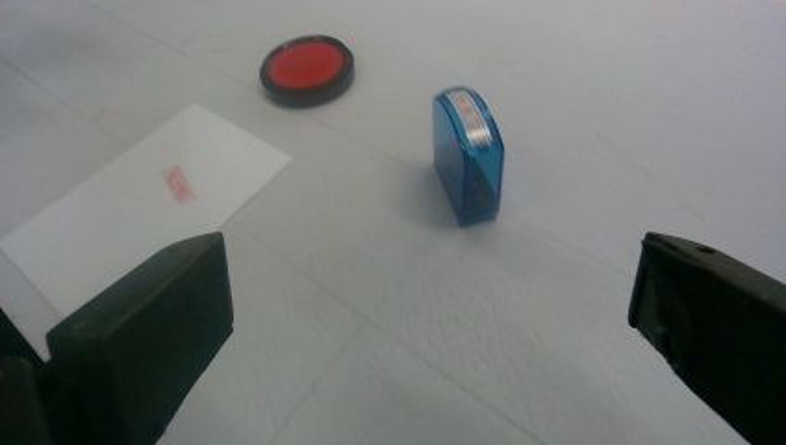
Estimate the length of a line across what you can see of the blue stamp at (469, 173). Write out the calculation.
Physical size: about 6.9 cm
Endpoints: (464, 87), (473, 222)
Size in pixels = sqrt((473 - 464)^2 + (222 - 87)^2) = 135 px
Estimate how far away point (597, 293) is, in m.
0.19
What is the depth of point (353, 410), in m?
0.17
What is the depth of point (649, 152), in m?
0.24
